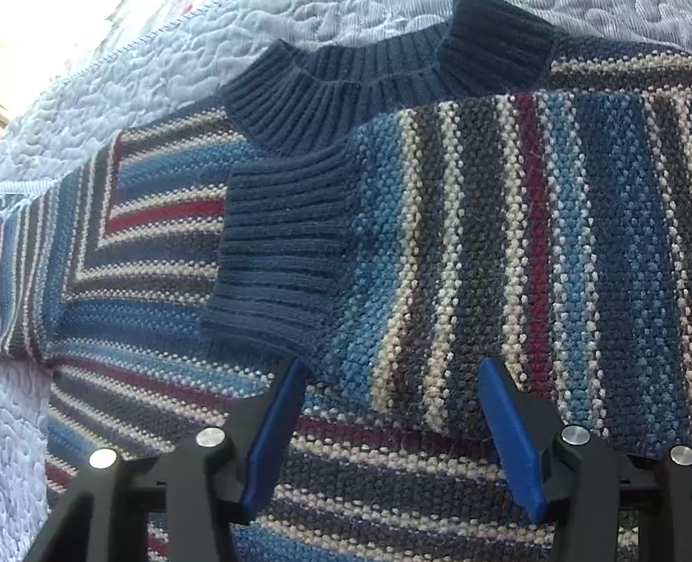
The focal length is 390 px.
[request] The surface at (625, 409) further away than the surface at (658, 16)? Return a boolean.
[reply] False
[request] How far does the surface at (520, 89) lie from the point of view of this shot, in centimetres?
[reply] 14.5 cm.
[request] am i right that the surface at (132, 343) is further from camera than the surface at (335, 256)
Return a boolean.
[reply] True
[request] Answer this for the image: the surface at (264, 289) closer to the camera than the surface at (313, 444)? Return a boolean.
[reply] False
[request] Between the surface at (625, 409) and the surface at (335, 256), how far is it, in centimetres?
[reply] 12.9 cm.
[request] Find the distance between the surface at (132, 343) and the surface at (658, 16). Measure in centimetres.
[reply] 37.0 cm.
